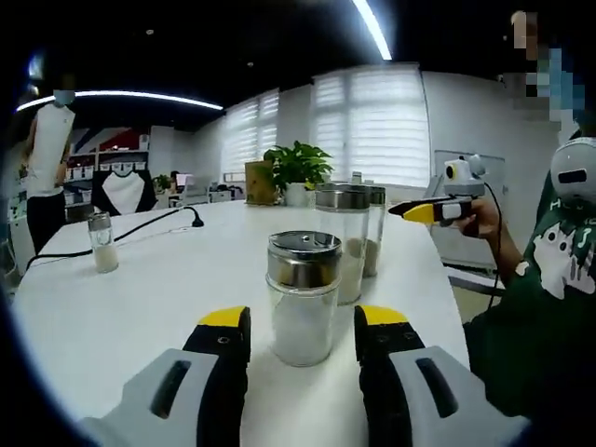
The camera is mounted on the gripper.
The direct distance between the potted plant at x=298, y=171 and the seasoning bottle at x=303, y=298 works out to 0.949 meters.
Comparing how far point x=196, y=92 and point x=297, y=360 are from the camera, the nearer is point x=297, y=360.
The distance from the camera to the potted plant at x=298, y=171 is 0.999 meters.
